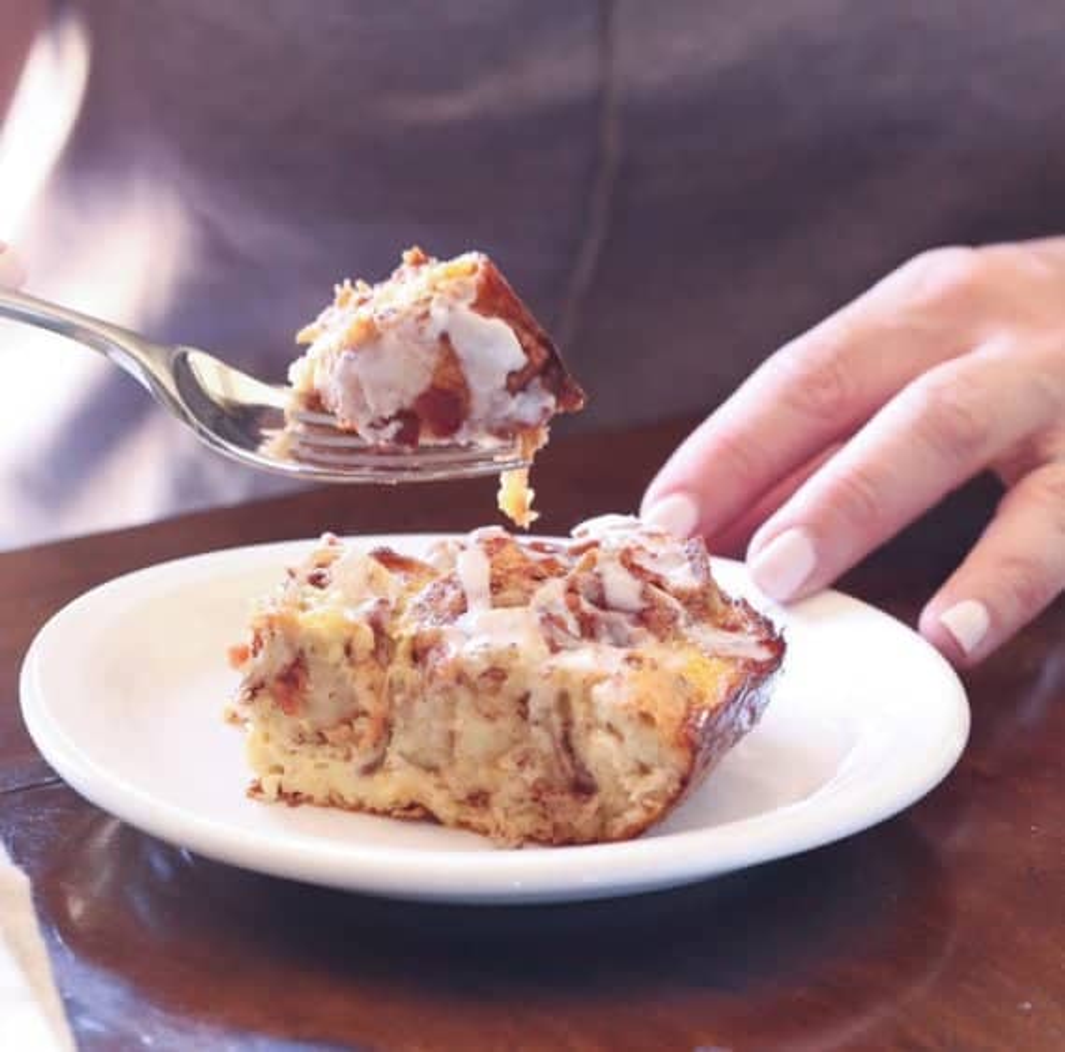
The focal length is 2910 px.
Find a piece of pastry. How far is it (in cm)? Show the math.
Pixel: (505, 681)
Edge pixels: (240, 692), (778, 666)
Apparent span = √((778 − 240)² + (692 − 666)²) = 539 px
Real span ≈ 10.1 cm
Distance = focal length × real span / apparent span = 2910 × 10.1 / 539 = 54.5 cm
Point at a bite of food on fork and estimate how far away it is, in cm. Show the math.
Pixel: (434, 369)
Edge pixels: (299, 342), (583, 395)
Apparent span = √((583 − 299)² + (395 − 342)²) = 289 px
Real span ≈ 5.6 cm
Distance = focal length × real span / apparent span = 2910 × 5.6 / 289 = 56.4 cm
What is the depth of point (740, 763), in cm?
56.8
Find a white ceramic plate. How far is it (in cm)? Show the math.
Pixel: (193, 768)
Edge pixels: (28, 724), (948, 768)
Apparent span = √((948 − 28)² + (768 − 724)²) = 921 px
Real span ≈ 17.7 cm
Distance = focal length × real span / apparent span = 2910 × 17.7 / 921 = 55.9 cm
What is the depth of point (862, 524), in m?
0.657
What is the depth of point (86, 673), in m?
0.577
